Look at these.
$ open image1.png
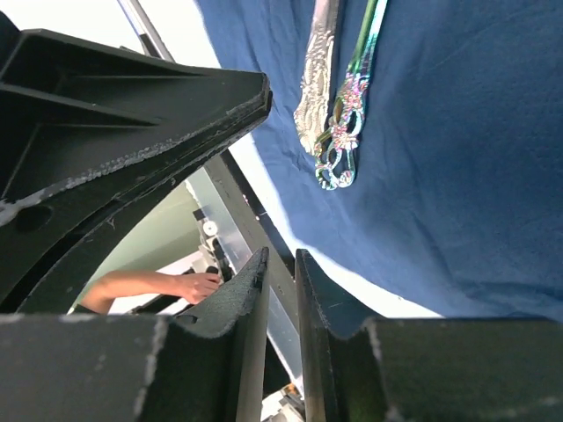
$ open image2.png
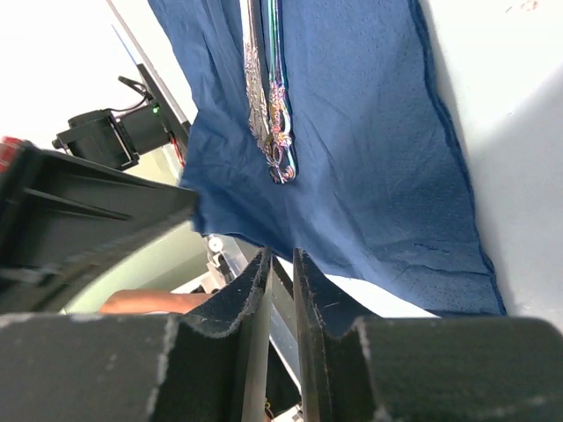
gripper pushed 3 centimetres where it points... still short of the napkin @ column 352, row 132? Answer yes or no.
no
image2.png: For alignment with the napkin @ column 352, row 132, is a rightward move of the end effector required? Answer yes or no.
yes
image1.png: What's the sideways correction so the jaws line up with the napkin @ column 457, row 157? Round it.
5 centimetres right
